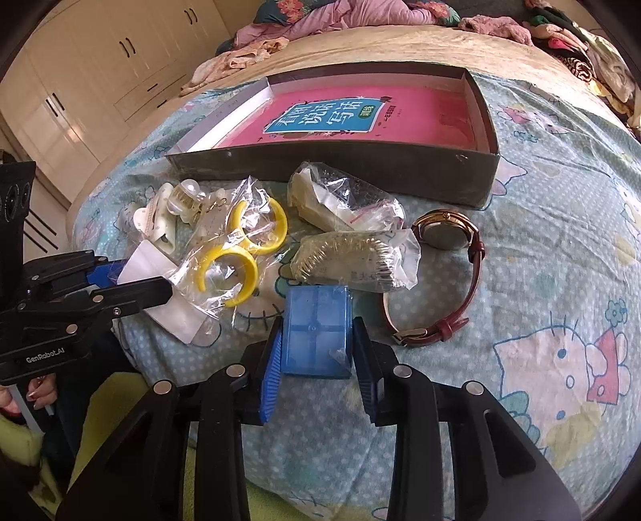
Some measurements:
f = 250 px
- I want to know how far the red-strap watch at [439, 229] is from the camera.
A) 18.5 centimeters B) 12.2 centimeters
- B) 12.2 centimeters
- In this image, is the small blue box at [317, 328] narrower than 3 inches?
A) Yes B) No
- A) Yes
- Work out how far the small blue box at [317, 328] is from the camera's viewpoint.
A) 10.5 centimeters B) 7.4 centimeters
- A) 10.5 centimeters
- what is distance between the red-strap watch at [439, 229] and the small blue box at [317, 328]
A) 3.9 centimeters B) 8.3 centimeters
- B) 8.3 centimeters
